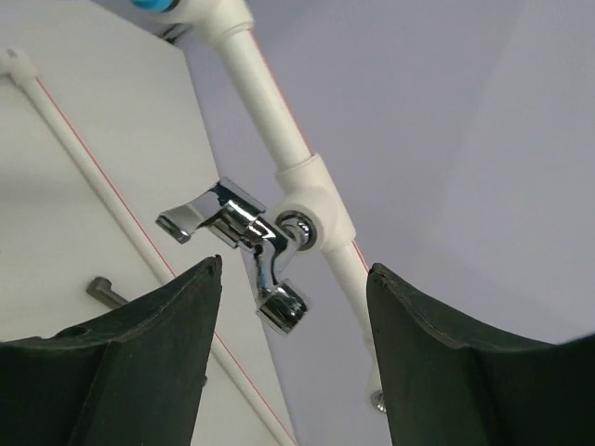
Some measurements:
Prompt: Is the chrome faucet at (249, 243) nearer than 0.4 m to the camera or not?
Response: yes

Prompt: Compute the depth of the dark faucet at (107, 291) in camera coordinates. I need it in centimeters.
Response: about 47.9 cm

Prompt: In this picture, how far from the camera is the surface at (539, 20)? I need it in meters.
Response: about 0.558 m

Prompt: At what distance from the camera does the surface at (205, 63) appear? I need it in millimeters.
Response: about 828 mm

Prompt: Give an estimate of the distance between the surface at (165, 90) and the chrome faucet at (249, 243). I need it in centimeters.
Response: about 67.8 cm

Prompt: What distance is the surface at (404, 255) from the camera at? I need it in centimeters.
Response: about 65.0 cm

